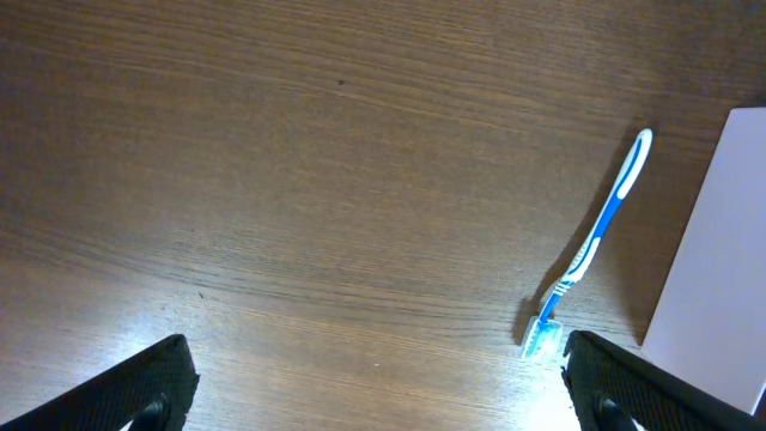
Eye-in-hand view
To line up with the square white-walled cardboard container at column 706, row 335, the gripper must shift right.
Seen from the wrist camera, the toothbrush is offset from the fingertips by 12.3 cm right.
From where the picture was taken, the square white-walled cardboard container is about 23.9 cm away.
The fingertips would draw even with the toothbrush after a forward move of 15.8 cm.
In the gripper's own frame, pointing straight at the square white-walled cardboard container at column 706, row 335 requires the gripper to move down.
